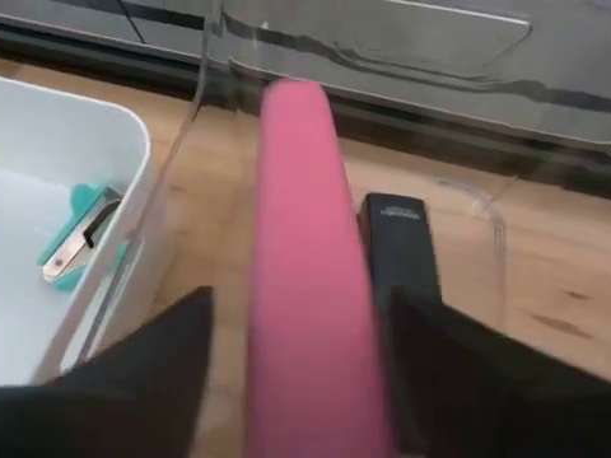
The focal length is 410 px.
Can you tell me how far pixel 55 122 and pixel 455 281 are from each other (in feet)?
0.69

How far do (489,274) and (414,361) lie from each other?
0.498ft

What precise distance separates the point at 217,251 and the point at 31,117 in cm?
10.8

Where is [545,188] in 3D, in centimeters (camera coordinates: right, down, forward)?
(13.7, -2.3, 25.1)

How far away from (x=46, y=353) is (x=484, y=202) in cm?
22.6

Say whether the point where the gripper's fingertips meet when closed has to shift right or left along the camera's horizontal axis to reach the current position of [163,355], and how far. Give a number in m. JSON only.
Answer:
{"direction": "left", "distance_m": 0.023}

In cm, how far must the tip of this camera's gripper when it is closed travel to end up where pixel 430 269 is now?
8.6

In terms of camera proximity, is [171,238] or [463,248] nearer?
[171,238]

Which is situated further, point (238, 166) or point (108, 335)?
point (238, 166)

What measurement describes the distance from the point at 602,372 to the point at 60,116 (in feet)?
0.91

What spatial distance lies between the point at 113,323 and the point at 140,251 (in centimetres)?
3.1

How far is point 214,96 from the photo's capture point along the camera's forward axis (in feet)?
0.84

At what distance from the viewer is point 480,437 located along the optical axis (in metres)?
0.07

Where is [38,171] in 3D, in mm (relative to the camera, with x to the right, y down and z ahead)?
(-153, -33, 221)

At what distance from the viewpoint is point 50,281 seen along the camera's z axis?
0.644ft

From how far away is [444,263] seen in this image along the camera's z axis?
0.23 metres

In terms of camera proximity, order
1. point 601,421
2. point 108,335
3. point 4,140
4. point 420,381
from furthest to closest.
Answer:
1. point 4,140
2. point 108,335
3. point 420,381
4. point 601,421

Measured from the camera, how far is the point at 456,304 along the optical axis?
0.714 ft

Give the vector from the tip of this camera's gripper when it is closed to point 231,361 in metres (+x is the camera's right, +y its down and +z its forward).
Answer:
(-0.036, 0.045, 0.086)

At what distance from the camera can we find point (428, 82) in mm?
221

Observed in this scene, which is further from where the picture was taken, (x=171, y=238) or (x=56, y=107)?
(x=171, y=238)

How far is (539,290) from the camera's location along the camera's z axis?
0.23 m

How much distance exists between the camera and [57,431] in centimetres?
3.6

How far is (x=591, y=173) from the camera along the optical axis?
0.812ft

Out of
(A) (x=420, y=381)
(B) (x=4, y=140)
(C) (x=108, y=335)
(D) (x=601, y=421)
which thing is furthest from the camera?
(B) (x=4, y=140)

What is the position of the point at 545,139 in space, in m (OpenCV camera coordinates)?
(0.131, -0.049, 0.241)

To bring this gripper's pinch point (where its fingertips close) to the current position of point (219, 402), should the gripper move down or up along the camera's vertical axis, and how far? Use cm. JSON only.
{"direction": "down", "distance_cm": 6.1}
